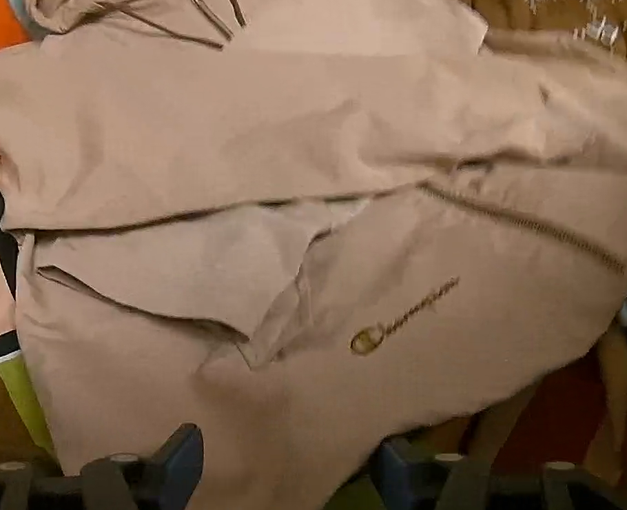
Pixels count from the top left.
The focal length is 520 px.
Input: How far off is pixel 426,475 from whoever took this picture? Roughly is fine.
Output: 97 mm
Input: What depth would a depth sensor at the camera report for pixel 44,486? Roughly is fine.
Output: 80 mm
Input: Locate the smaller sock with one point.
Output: The camera can't see the smaller sock from here.
